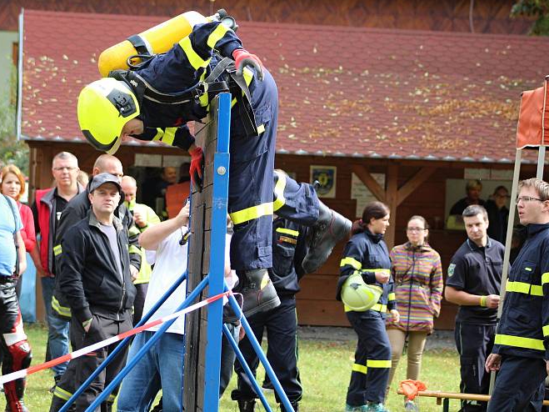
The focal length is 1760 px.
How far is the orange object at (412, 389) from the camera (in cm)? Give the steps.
Edges: (398, 388), (426, 388)
Real span ≈ 20.7 cm
Apparent span = 426 - 398 = 28 px
Depth = focal length · real span / apparent span = 1760 · 20.7 / 28 = 1301.1 cm
